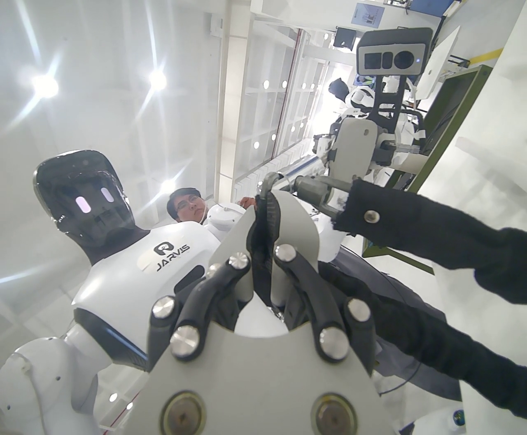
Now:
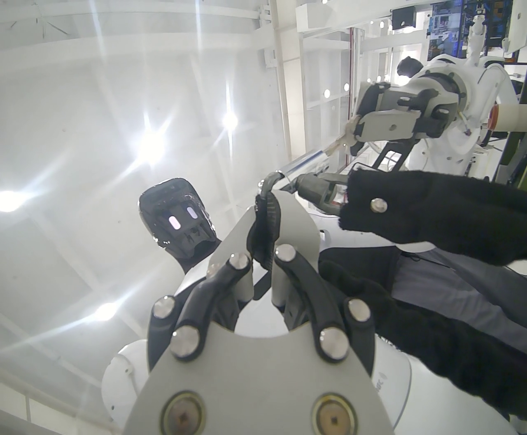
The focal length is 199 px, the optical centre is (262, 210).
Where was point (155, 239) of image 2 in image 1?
[53, 221]
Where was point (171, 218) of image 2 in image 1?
[79, 199]
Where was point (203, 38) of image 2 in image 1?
out of view
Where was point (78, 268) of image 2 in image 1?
out of view
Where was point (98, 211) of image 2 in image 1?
out of view
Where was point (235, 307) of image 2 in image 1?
on the gripper
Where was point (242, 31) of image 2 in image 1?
out of view
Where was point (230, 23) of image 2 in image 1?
out of view
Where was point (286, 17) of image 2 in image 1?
out of view
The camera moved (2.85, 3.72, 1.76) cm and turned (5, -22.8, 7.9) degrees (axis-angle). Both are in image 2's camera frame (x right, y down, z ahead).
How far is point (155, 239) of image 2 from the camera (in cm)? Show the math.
Same point in image 1: (53, 221)
Lens distortion: too large to triangulate
Depth: about 51.6 cm
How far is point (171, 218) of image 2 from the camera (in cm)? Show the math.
Same point in image 1: (79, 199)
Lens distortion: too large to triangulate
Depth: about 50.6 cm
